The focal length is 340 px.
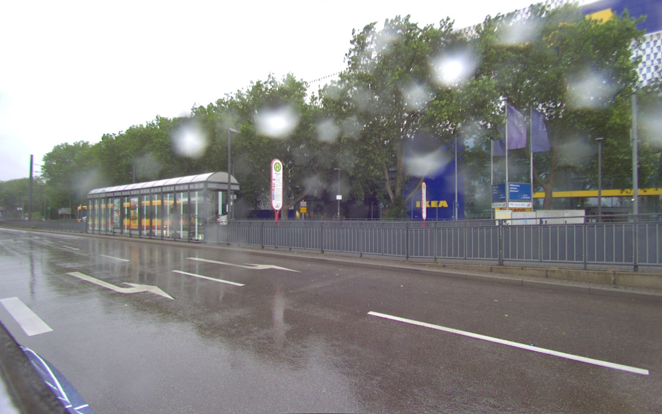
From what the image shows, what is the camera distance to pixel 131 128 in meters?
71.2

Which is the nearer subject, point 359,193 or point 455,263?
point 455,263

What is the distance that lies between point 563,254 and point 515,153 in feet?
105

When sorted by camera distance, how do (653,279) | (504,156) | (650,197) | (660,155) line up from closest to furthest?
(653,279), (660,155), (504,156), (650,197)

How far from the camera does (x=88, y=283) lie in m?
7.35

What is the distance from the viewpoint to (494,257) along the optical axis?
7.23m

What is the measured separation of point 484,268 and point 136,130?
63.6 meters

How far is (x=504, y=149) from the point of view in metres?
32.3

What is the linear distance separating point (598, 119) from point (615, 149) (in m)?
4.06

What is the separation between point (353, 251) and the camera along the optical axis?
9.60 m

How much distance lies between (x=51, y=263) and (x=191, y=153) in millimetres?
35883

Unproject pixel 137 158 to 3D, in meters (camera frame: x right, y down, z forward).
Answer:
(-32.62, -7.98, 59.41)

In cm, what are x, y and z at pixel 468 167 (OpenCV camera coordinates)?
(1591, -417, 3831)

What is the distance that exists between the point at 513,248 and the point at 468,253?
948mm

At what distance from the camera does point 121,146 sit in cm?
6041

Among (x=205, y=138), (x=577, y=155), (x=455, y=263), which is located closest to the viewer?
(x=455, y=263)

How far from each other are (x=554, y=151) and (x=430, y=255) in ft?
120

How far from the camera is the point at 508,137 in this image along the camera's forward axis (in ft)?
95.9

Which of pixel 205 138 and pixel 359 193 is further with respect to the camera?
pixel 359 193

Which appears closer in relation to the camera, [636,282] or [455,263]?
[636,282]

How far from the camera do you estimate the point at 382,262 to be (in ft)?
28.0

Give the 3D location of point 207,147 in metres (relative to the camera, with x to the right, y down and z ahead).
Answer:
(-13.44, -6.40, 39.10)

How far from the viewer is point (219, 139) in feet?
129
